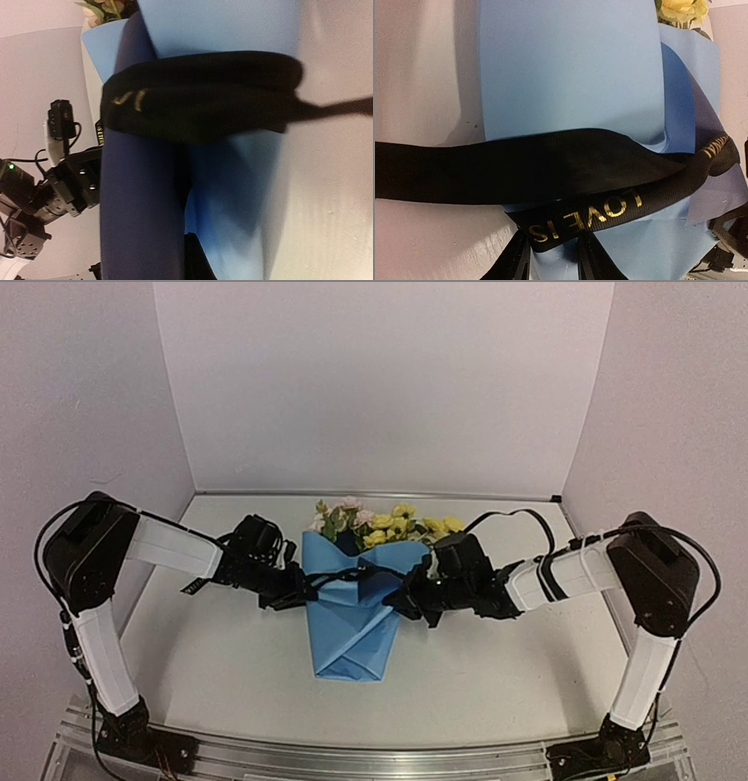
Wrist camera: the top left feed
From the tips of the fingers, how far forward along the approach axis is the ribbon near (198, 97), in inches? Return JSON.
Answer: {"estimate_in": 1.1}
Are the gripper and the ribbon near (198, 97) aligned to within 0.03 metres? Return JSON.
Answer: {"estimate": false}
